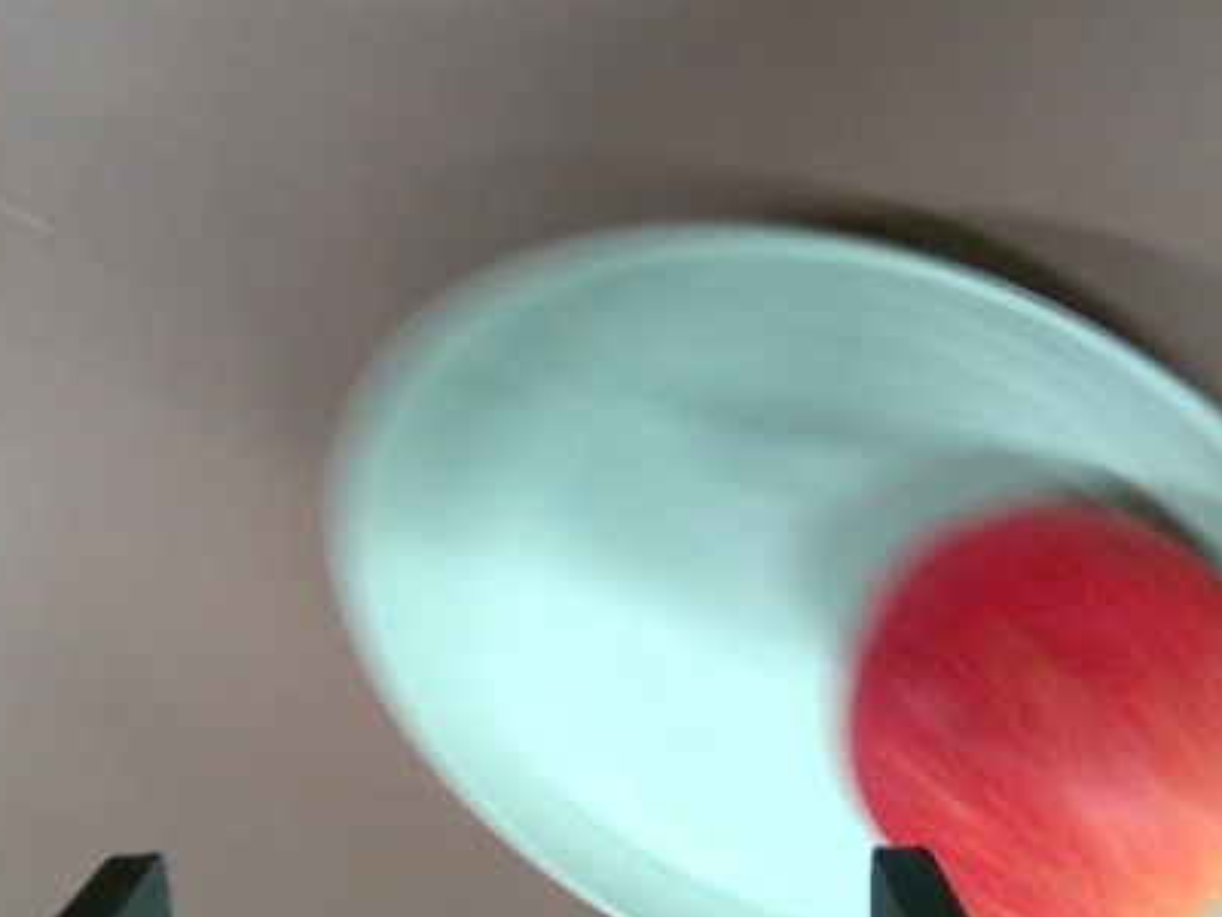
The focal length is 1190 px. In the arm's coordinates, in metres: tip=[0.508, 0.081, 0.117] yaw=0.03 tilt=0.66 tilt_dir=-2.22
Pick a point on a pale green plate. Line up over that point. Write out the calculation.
Pale green plate: at (643, 463)
Where the gripper would land: (778, 435)
Offset right in the picture ≈ -0.030 m
Offset up in the picture ≈ -0.015 m
Picture right, in the arm's axes = (cos(yaw), sin(yaw)) = (cos(0.03), sin(0.03)) = (1.000, 0.030)
Picture up, in the arm's axes = (-sin(yaw), cos(yaw)) = (-0.030, 1.000)
Move = offset right · picture right + offset up · picture up = -0.030 · (1.000, 0.030) + (-0.015) · (-0.030, 1.000) = (-0.030, -0.016) m
Target = tip + move = (0.508, 0.081) + (-0.030, -0.016) = (0.478, 0.065) m
Length of the move = √((-0.030)² + (-0.016)²) = 0.034 m
Lined up to begin with (within 0.02 m)? 0.034 ≥ 0.02, so no
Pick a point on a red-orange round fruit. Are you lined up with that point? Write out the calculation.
Red-orange round fruit: at (1076, 710)
Where the gripper would land: (778, 435)
Offset right in the picture ≈ 0.067 m
Offset up in the picture ≈ -0.005 m
Picture right, in the arm's axes = (cos(yaw), sin(yaw)) = (cos(0.03), sin(0.03)) = (1.000, 0.030)
Picture up, in the arm's axes = (-sin(yaw), cos(yaw)) = (-0.030, 1.000)
Move = offset right · picture right + offset up · picture up = 0.067 · (1.000, 0.030) + (-0.005) · (-0.030, 1.000) = (0.067, -0.003) m
Target = tip + move = (0.508, 0.081) + (0.067, -0.003) = (0.575, 0.078) m
Length of the move = √(0.067² + (-0.003)²) = 0.067 m
Lined up (within 0.02 m)? 0.067 ≥ 0.02, so no
